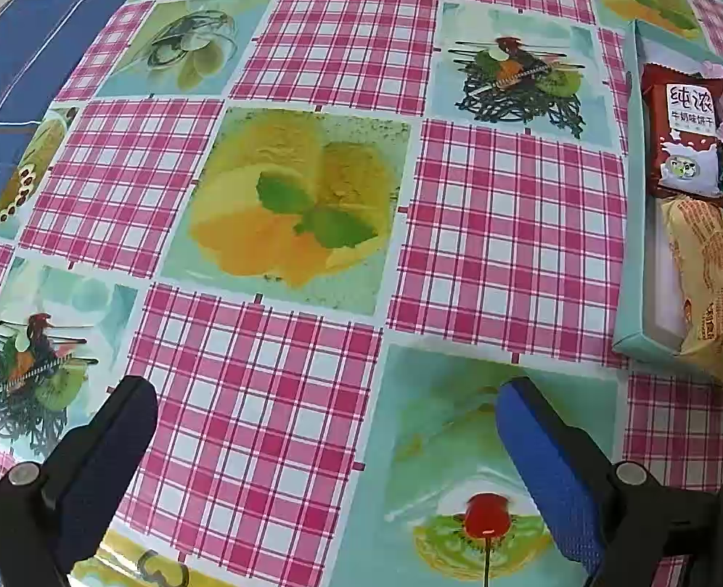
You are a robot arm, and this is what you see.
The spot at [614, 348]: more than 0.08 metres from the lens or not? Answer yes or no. Yes
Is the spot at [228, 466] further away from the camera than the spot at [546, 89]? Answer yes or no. No
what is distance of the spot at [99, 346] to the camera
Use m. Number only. 0.207
